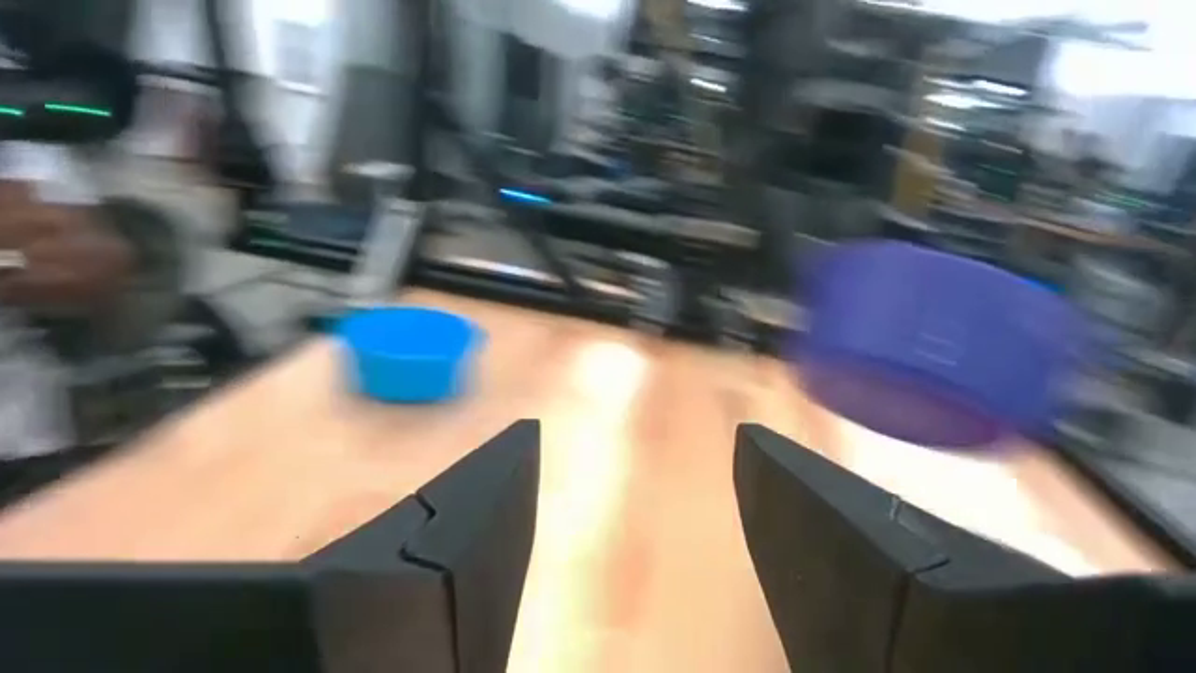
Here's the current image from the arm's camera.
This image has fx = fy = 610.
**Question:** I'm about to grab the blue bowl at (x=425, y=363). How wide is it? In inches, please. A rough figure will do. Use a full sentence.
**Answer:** The breadth of the blue bowl at (x=425, y=363) is about 4 in.

